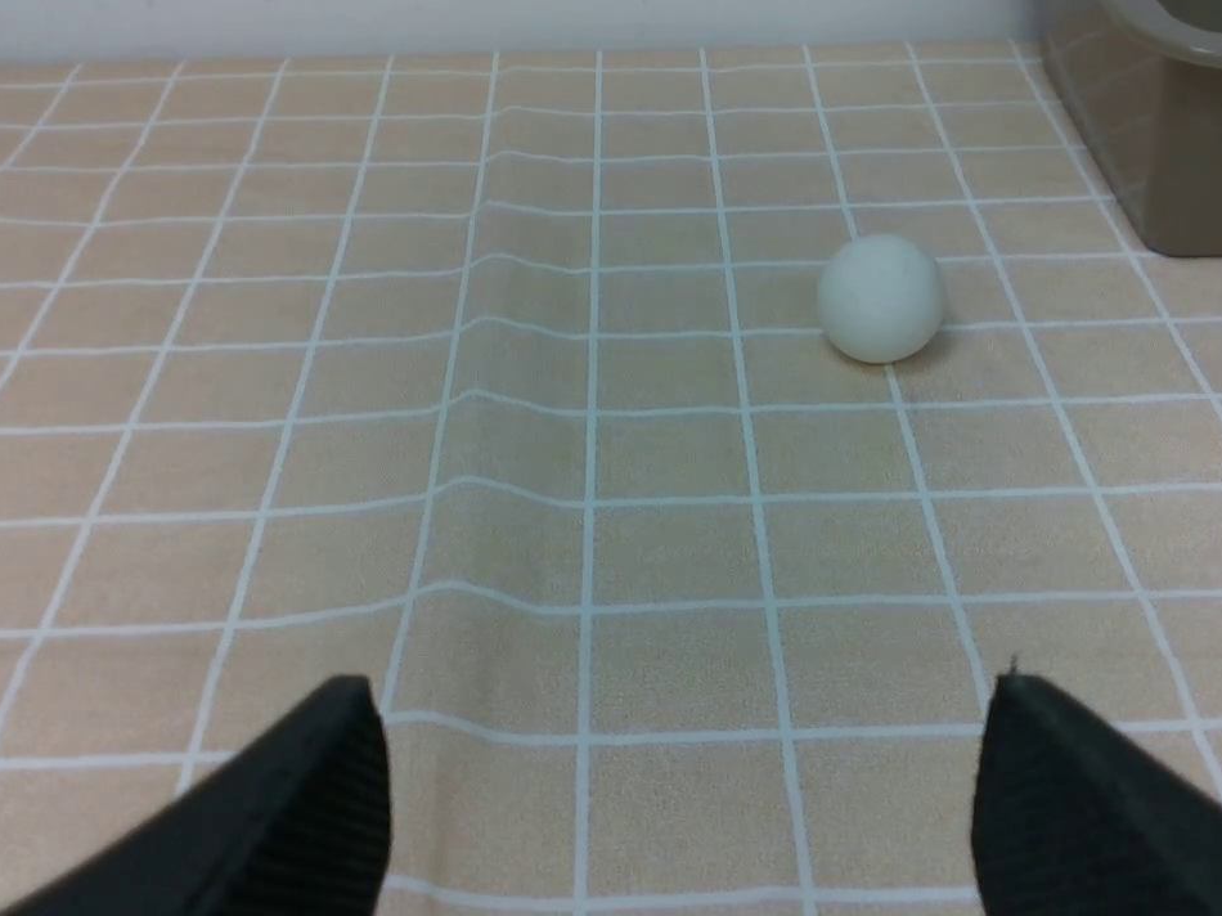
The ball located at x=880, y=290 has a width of 3.9 centimetres.
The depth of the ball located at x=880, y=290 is 34.8 centimetres.
